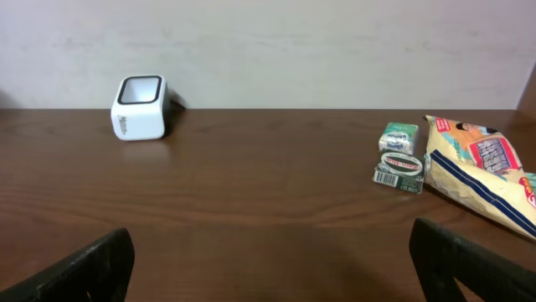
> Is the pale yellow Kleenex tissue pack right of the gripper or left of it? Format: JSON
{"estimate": "right"}
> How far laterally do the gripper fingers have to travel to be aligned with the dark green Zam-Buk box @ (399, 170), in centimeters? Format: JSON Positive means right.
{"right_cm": 18.4}
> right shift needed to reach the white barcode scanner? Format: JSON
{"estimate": false}
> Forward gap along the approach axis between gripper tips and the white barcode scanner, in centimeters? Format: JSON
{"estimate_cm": 37.7}
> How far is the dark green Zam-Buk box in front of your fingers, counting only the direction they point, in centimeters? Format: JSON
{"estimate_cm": 26.1}
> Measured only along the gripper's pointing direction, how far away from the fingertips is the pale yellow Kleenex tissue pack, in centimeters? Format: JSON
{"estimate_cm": 20.3}
